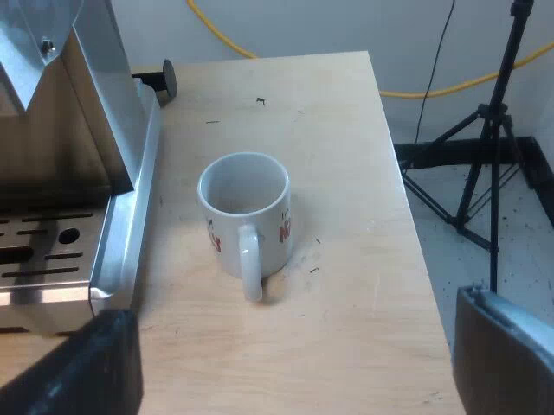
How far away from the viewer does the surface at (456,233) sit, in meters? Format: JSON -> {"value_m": 1.437}
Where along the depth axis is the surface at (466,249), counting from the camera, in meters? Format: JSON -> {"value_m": 1.397}
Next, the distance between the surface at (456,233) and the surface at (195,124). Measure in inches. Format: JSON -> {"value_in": 38.1}
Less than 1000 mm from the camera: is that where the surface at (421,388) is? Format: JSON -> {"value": true}
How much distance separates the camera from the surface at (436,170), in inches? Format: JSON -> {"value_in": 64.0}
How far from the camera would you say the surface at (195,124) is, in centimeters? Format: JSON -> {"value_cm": 67.8}
